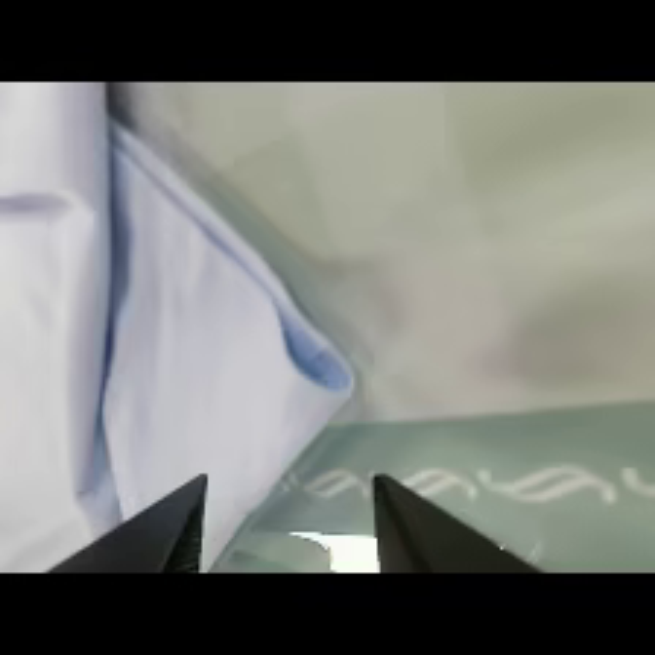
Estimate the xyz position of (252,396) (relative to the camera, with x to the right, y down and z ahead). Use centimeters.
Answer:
(-1.1, 1.1, 22.7)

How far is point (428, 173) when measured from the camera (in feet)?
0.509

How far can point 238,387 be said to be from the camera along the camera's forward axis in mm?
231

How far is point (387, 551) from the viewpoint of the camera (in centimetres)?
18.0

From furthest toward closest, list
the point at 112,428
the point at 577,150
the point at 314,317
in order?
the point at 112,428 > the point at 314,317 > the point at 577,150

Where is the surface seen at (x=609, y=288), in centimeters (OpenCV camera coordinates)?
(6.7, -1.6, 13.8)

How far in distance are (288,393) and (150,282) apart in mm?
67

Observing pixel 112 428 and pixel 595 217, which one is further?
pixel 112 428

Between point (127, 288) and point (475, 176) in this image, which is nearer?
point (475, 176)

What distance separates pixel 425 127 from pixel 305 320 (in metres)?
0.067

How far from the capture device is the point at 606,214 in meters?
0.133

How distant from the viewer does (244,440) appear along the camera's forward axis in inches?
9.50

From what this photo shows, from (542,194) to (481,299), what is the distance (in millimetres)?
29

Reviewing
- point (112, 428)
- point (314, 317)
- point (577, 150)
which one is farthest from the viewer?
point (112, 428)

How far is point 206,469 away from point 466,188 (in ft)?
0.522

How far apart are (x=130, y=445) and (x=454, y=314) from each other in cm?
18.3

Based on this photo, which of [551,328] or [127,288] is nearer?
[551,328]

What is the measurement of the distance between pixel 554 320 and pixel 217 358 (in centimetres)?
11.8

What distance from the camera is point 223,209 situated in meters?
0.204

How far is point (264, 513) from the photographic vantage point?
10.10 inches

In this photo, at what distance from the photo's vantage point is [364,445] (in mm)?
205

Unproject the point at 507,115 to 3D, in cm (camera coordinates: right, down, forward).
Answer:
(4.6, -5.1, 13.8)

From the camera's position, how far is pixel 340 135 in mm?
167
